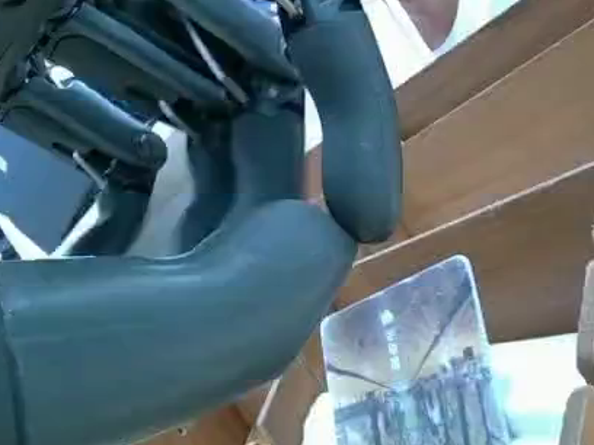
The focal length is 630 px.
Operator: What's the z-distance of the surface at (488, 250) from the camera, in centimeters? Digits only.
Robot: 16.0
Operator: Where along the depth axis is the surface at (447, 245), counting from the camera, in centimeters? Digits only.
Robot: 16.6
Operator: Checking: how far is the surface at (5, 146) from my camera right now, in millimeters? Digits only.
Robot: 666
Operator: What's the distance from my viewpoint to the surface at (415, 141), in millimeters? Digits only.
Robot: 211
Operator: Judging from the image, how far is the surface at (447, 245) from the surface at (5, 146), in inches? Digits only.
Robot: 24.1
